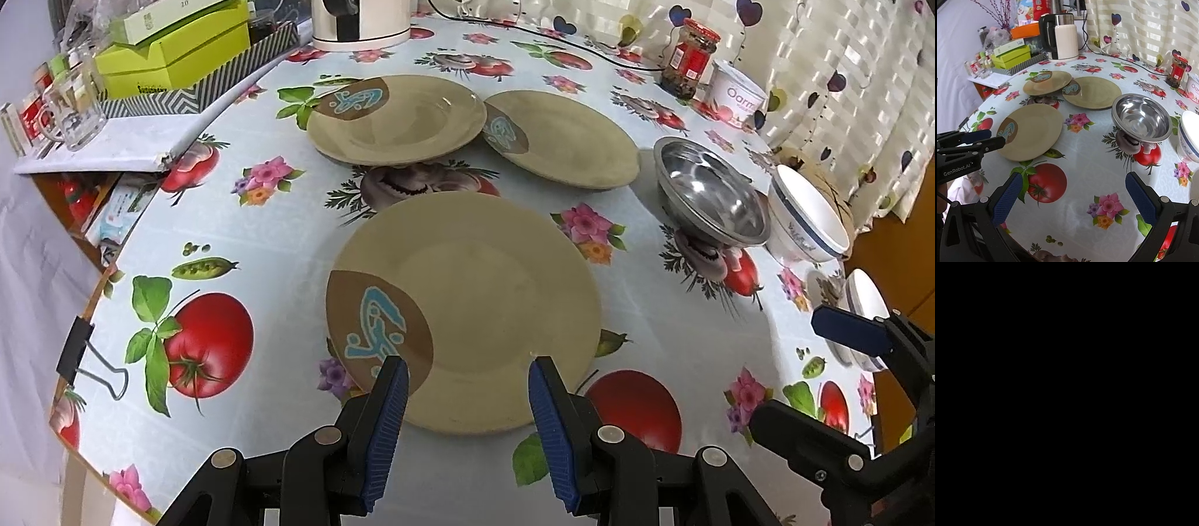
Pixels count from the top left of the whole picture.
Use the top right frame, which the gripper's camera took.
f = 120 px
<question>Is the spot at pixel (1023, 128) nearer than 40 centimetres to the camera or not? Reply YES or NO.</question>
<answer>YES</answer>
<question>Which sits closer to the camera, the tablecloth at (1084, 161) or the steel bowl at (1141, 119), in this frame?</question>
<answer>the tablecloth</answer>
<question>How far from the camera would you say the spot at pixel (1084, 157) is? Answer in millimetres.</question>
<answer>approximately 205 millimetres</answer>
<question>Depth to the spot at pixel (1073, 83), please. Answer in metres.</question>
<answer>approximately 0.326 metres</answer>
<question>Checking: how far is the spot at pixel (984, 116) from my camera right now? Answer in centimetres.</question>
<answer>approximately 31.9 centimetres</answer>
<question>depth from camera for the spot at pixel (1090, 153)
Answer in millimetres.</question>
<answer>approximately 208 millimetres</answer>
